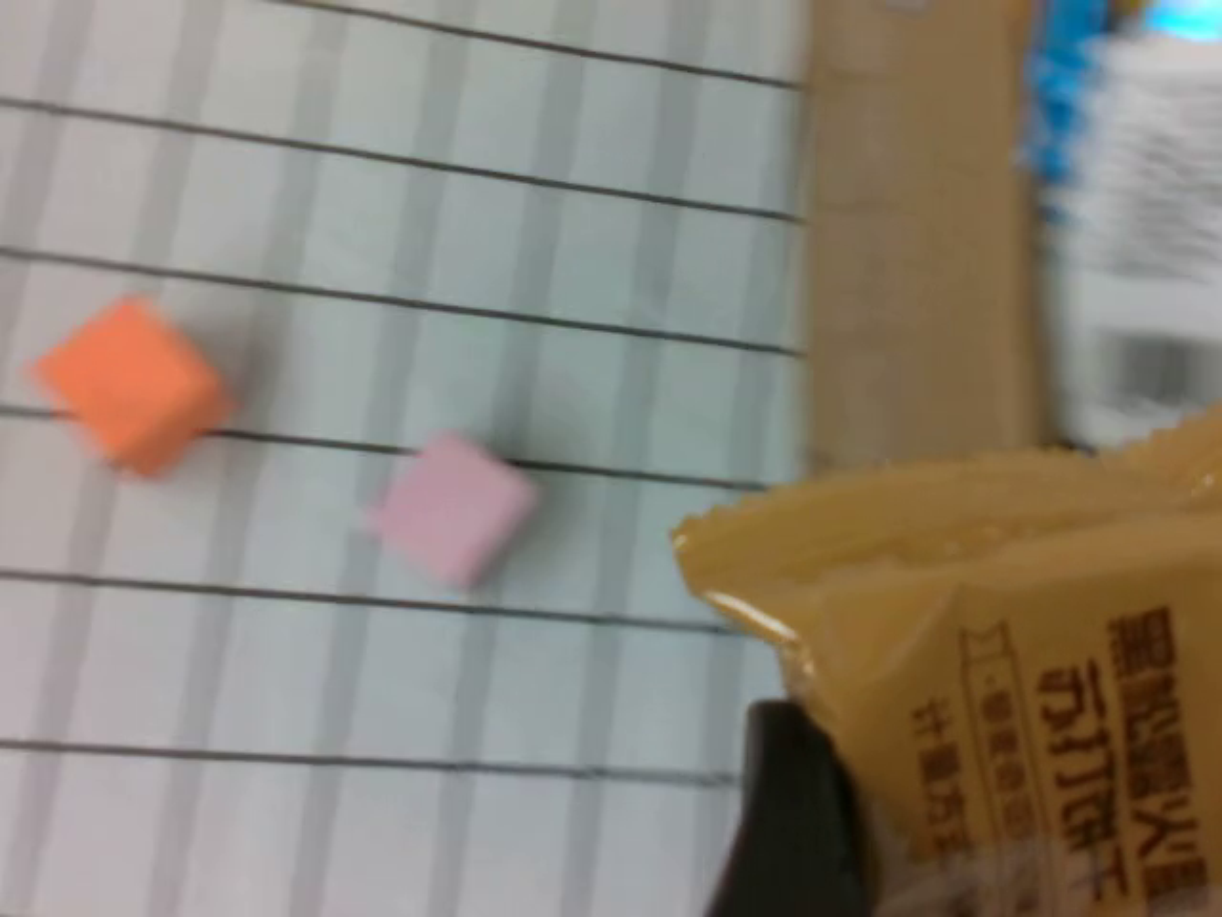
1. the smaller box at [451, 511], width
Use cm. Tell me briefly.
Something like 3.4cm.
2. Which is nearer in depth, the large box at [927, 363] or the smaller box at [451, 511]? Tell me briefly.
That's the large box.
